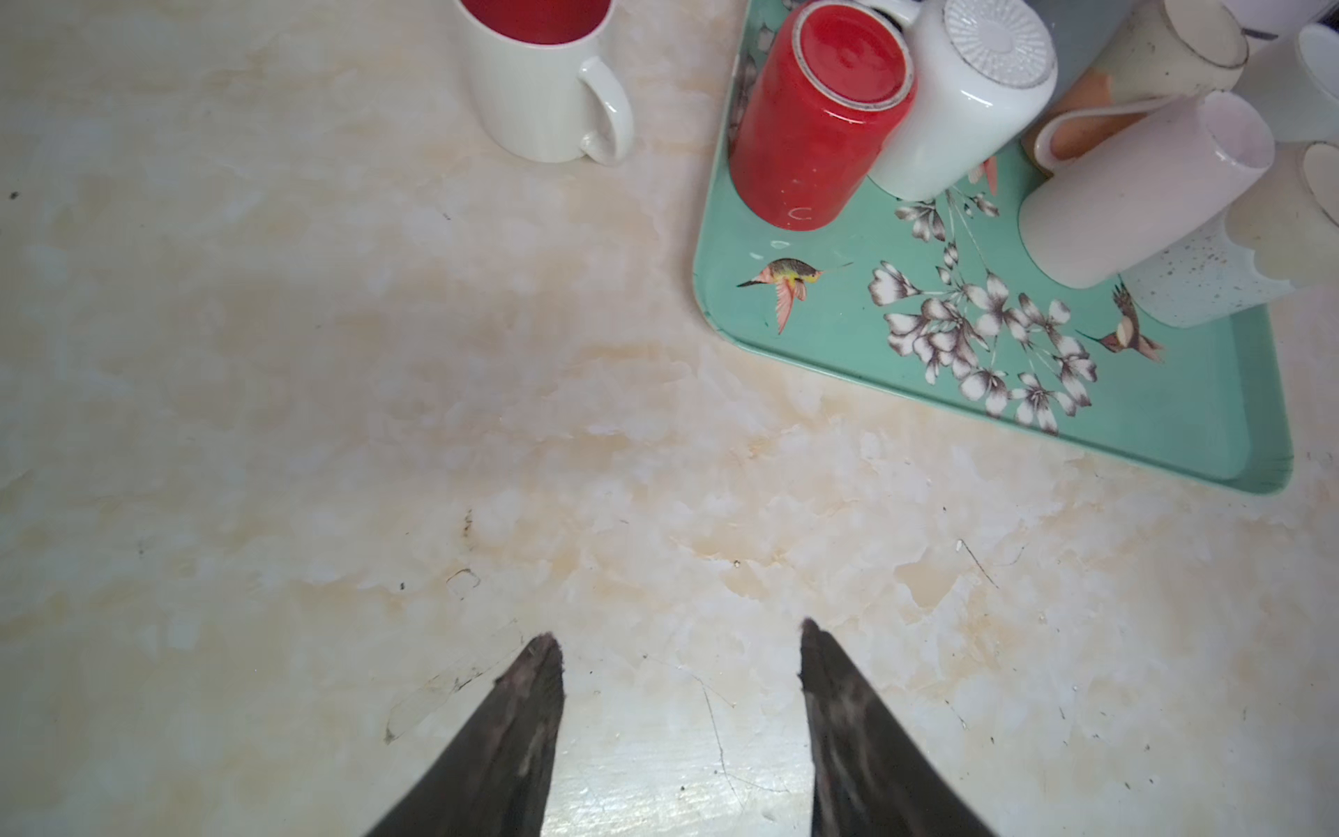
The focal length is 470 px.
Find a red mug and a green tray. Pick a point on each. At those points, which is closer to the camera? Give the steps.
Red mug: at (834, 94), depth ≈ 23.6 cm
Green tray: at (1188, 413), depth ≈ 34.3 cm
Compare the depths: 23.6 < 34.3
Closer: red mug
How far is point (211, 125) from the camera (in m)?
0.267
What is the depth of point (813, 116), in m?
0.244
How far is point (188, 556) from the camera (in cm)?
21.7
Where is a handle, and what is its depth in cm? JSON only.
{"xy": [607, 152], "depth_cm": 28.0}
